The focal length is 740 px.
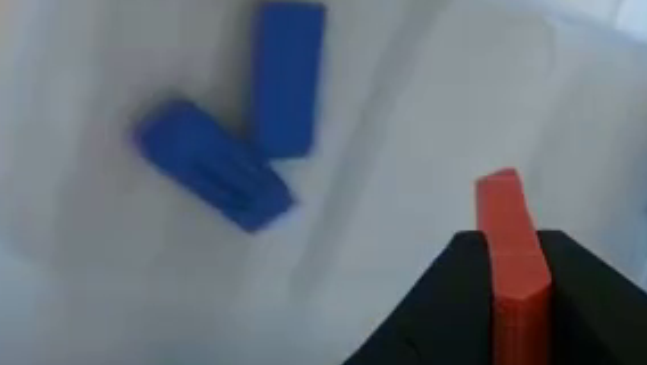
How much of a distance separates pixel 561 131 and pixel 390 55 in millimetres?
83

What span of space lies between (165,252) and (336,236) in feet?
0.18

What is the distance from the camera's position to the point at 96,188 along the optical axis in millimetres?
219

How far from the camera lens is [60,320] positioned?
9.22 inches

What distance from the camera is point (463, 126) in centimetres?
25.4

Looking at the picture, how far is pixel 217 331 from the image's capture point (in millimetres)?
256

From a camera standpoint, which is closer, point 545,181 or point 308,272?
point 308,272

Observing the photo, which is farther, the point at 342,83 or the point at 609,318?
the point at 342,83

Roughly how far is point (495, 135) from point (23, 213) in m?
0.15

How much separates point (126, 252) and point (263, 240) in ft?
0.14

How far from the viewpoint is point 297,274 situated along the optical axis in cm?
25.7

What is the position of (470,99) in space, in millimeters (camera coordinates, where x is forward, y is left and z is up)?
(251, -51, 29)

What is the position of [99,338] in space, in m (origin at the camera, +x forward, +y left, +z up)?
(0.242, 0.067, -0.047)

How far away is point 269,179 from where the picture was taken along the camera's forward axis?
0.741 ft

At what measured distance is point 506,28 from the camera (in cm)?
24.4

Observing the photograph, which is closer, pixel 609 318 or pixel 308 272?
pixel 609 318

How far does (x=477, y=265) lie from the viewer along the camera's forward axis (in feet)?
0.30

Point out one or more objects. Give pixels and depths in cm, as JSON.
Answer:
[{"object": "red-orange eraser", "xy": [504, 233], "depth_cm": 10.2}]
